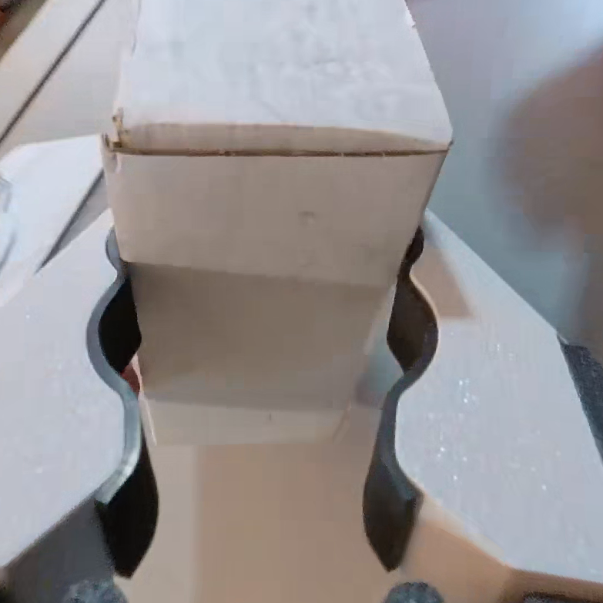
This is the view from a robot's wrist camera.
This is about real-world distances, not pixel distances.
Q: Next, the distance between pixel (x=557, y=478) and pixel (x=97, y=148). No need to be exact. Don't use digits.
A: thirty-nine centimetres
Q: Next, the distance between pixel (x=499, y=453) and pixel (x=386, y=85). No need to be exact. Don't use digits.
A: six centimetres
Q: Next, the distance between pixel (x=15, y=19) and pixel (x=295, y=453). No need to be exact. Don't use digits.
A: four hundred sixty-one centimetres
